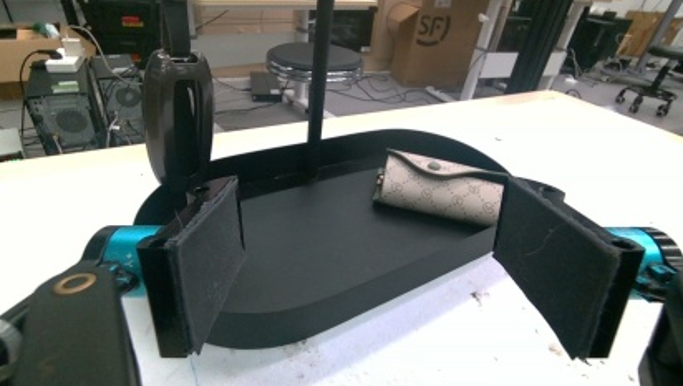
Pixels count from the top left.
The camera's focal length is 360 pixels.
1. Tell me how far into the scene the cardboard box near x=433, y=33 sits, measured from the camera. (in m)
Somewhere near 2.453 m.
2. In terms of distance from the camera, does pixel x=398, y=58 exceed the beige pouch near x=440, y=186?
yes
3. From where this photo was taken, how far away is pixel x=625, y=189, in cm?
Around 38.0 cm.
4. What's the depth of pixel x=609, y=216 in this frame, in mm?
It's about 334 mm away.
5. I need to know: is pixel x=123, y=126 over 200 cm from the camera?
no
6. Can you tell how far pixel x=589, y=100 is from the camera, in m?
Approximately 2.877 m.
